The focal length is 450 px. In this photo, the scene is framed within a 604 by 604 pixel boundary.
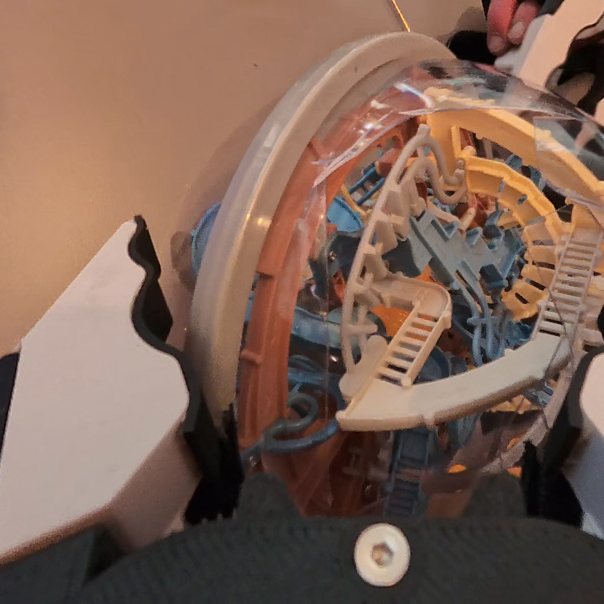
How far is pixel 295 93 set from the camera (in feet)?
0.379

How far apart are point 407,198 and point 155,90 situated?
0.616ft

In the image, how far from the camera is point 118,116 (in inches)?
9.47

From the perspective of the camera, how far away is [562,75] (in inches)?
10.41

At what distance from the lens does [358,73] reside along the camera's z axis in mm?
118

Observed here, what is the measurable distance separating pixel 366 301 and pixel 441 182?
46mm

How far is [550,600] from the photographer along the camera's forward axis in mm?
46

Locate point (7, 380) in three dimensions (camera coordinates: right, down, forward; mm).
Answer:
(-46, 11, 87)

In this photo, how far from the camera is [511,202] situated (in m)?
0.127

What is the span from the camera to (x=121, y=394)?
8.1 cm

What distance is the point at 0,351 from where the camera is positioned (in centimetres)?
22.7

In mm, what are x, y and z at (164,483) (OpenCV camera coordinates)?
(-18, 25, 73)

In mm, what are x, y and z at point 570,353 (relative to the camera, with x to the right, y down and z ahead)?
(74, 13, 112)

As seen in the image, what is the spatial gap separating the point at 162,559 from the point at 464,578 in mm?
33

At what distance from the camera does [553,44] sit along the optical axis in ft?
0.679
